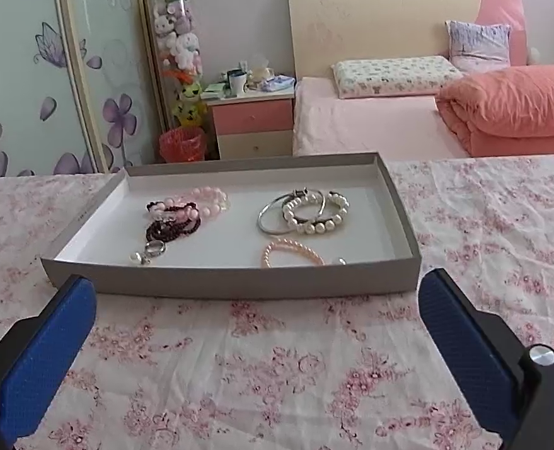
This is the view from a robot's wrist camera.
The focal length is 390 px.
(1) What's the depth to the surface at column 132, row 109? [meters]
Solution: 1.941 meters
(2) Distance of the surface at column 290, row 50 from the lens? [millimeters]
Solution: 2102 millimeters
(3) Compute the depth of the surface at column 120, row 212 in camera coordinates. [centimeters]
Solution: 43.5 centimeters
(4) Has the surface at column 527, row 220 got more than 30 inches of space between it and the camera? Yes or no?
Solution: no
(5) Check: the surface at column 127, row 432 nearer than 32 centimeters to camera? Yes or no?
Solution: yes
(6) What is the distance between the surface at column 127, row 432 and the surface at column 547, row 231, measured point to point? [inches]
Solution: 15.4 inches
